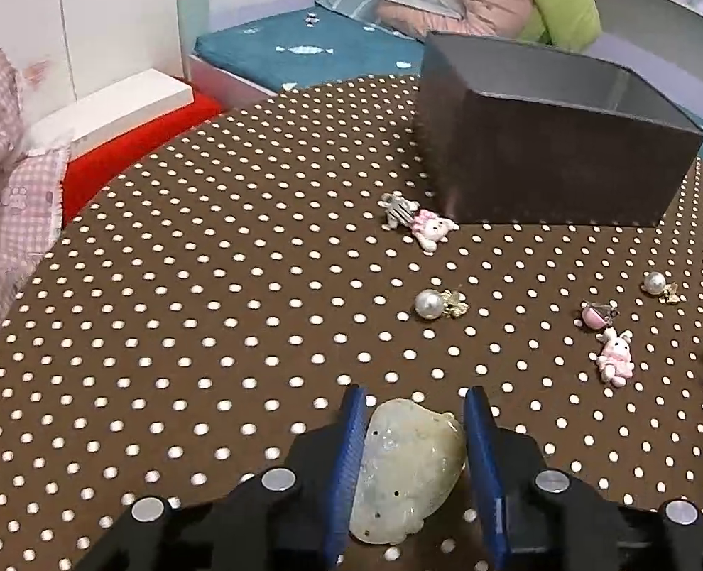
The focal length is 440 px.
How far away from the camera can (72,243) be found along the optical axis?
0.188 meters

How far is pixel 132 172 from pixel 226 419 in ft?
0.546

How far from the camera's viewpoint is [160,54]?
116.7 centimetres

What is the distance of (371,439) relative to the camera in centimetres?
12.3

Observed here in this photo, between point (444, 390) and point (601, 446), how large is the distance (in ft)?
0.202

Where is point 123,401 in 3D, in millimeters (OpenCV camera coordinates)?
(-83, 40, 137)

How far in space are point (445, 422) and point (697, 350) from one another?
13.7cm

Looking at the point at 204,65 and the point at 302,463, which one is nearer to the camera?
the point at 302,463

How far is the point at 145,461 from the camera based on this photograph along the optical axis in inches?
4.85

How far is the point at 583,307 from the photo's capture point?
17.1cm

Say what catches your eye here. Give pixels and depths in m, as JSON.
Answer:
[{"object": "brown polka-dot cloth", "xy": [202, 293], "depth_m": 0.171}, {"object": "pale green jade pendant", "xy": [407, 474], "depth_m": 0.116}, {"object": "pink bunny charm", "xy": [615, 355], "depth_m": 0.148}, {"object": "dark grey open box", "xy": [557, 165], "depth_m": 0.179}]

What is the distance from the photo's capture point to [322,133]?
0.257 m

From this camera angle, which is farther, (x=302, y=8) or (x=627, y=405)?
(x=302, y=8)

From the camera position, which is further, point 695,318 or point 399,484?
point 695,318

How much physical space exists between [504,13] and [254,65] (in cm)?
71.9

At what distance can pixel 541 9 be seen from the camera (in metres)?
1.003

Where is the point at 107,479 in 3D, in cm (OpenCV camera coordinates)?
(-8.3, 6.2, 11.7)

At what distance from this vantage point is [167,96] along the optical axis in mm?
999
